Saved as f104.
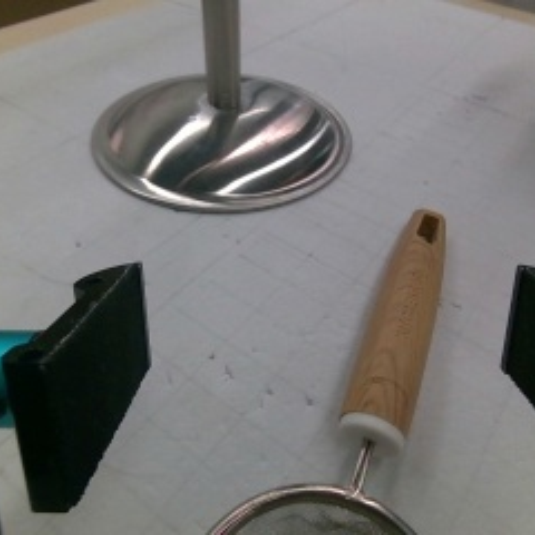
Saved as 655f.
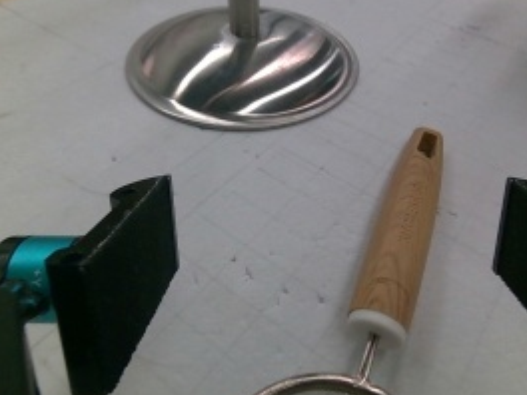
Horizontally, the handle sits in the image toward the right.
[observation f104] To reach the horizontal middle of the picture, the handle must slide left.
